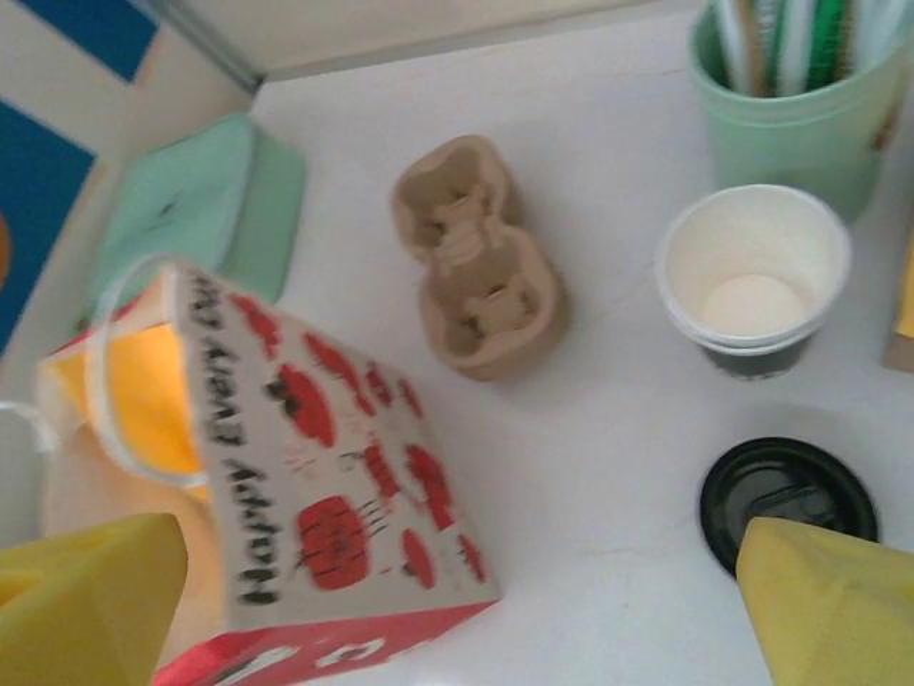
### distance from fingertips to the red-and-white paper bag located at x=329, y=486 in cm? Round it.
About 23 cm

### Must the jaws be moved left so they line up with the loose black lid? Write 1 for yes and 0 for no.
0

### Straight-line distance, gripper fingertips to the paper cup in cm? Round it.
About 34 cm

### How much further along its pointing direction must the tool tip go to reach the level of the loose black lid in cm? Round it.
About 19 cm

